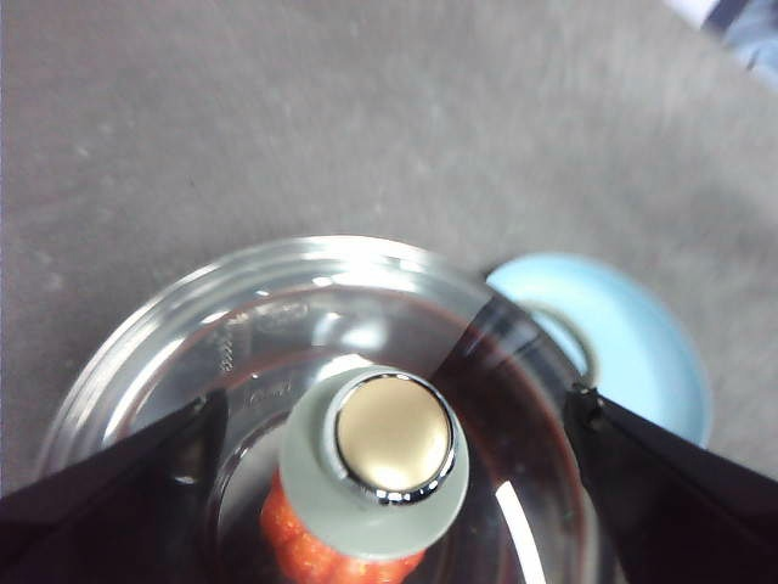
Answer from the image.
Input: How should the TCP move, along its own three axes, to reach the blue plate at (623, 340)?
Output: 18.8 centimetres to the right, then 12.8 centimetres down, then 30.6 centimetres forward
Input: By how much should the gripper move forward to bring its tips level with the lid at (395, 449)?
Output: about 3.2 centimetres
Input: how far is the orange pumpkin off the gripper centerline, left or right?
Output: 3.8 centimetres to the left
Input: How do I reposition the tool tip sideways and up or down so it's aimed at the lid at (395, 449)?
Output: 0.1 centimetres to the left, then 3.6 centimetres down
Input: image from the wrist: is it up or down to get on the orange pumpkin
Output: down
